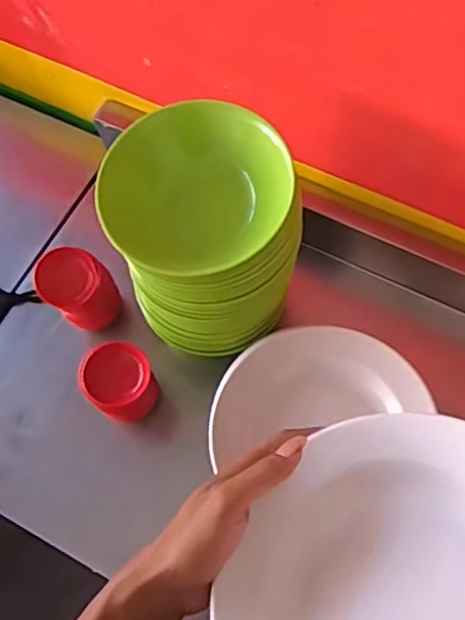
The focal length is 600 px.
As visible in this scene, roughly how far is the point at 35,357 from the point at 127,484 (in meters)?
0.196

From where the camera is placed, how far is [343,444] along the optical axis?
0.405 metres

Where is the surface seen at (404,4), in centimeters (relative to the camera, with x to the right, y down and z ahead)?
(13.5, -23.7, 46.9)

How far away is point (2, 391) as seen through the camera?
2.496 ft

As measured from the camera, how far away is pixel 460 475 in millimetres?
377

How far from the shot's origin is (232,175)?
556mm

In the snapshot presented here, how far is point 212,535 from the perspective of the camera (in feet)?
1.167

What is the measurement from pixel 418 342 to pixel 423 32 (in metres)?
0.504

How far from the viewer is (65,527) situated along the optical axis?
2.306 ft

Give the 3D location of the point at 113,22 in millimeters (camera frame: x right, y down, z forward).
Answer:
(-132, -321, 693)

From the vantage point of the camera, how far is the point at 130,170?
550 mm

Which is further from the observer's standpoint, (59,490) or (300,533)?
(59,490)

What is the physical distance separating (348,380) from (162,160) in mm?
274

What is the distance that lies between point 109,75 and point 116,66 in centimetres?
2.5

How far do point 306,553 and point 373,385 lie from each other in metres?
0.243

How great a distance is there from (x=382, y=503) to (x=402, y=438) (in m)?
0.045

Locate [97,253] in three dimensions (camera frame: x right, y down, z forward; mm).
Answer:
(-189, -79, 868)

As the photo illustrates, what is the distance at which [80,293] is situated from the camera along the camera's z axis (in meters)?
0.706

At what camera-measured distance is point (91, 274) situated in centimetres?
70.3
